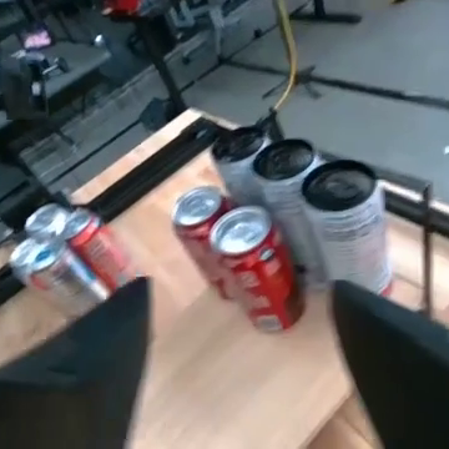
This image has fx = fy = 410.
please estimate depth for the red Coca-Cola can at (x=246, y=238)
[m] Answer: The depth is 0.34 meters.
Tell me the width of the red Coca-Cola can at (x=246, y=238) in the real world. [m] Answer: Best guess: 0.05 meters.
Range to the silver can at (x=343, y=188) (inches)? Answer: 12 inches from the camera.
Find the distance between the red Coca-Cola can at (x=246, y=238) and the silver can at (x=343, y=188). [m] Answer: Looks like 0.09 meters.
